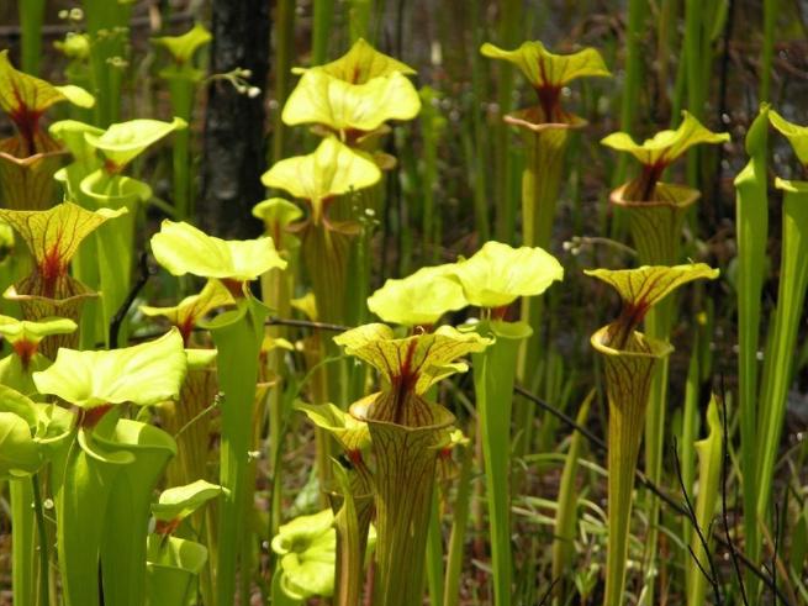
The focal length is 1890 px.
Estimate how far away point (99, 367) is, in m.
1.321
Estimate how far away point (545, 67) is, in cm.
187.3
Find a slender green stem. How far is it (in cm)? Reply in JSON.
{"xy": [751, 327], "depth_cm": 171.3}
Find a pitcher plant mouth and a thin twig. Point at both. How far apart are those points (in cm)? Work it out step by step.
Pitcher plant mouth: pixel (656, 196), depth ≈ 179.3 cm
Thin twig: pixel (729, 539), depth ≈ 155.2 cm
Gap in the image plane ≈ 30.0 cm
Depth gap = 179.3 - 155.2 = 24.1 cm
Straight-line distance = √(gap in the image plane² + depth gap²) = √(30.0² + 24.1²) = 38.5 cm
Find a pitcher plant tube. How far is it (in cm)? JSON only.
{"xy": [658, 248], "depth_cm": 179.6}
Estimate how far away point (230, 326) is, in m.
1.462
